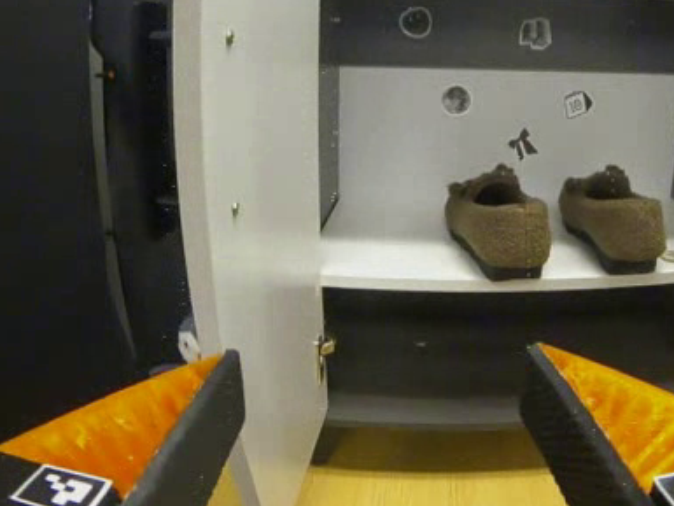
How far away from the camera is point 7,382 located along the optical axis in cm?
89.1

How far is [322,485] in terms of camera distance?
62.7 centimetres

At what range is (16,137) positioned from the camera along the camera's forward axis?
32.23 inches

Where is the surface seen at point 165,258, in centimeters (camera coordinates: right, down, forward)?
(-35.2, 2.5, 112.8)

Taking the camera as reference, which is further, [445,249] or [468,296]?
[468,296]

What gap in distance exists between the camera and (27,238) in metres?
0.892

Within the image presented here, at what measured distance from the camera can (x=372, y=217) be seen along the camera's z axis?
2.231 ft

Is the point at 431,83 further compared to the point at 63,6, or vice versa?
the point at 63,6

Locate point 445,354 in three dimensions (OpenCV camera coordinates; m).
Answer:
(0.131, 0.149, 0.687)

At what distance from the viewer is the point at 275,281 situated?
1.228 ft

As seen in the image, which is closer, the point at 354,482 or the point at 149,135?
the point at 354,482

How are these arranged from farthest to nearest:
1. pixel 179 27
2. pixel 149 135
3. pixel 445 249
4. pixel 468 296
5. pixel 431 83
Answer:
pixel 149 135 > pixel 468 296 > pixel 431 83 > pixel 445 249 > pixel 179 27

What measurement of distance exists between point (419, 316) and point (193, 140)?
588mm

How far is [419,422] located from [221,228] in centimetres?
39.8

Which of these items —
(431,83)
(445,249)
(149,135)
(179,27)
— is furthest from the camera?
(149,135)

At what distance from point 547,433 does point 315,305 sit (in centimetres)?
37.5

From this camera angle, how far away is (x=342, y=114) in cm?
72.2

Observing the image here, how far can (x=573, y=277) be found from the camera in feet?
1.629

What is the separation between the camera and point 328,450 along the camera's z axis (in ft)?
2.247

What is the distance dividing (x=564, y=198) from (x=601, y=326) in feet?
0.800

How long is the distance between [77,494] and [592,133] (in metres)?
0.747

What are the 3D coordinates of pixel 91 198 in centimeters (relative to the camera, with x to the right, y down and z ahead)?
(-47.9, -9.6, 102.2)

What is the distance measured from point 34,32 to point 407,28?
0.630 m
